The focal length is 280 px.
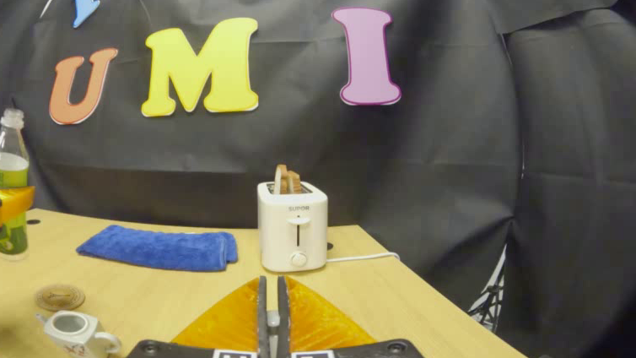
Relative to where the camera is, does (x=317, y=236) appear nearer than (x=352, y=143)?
Yes

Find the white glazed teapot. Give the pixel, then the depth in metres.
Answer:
(77, 335), 0.147 metres

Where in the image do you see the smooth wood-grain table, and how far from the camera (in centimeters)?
[154, 304], 33.4 centimeters

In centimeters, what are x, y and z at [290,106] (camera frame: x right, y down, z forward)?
(-6.6, -21.4, 70.0)

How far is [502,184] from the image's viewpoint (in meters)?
0.684

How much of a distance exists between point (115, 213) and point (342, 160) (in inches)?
29.56

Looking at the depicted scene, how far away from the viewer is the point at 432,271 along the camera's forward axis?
2.459 feet

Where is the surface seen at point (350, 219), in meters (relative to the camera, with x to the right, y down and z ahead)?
(0.097, 0.130, 0.801)

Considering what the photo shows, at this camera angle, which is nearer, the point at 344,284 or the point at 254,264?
the point at 344,284

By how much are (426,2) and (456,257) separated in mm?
858

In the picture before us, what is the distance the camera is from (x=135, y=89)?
68.6 centimetres

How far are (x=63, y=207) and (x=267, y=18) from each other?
3.460 feet

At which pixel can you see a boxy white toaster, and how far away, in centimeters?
(292, 225), 49.6 centimeters

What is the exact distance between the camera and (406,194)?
740 millimetres

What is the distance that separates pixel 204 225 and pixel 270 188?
0.285 meters

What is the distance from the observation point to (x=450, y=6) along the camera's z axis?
0.626 m

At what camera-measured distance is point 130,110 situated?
69.1cm

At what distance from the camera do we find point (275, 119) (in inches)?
27.82

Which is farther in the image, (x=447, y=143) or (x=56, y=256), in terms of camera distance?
(x=447, y=143)

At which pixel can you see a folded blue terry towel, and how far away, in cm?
(159, 247), 54.0 cm

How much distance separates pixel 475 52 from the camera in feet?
2.097
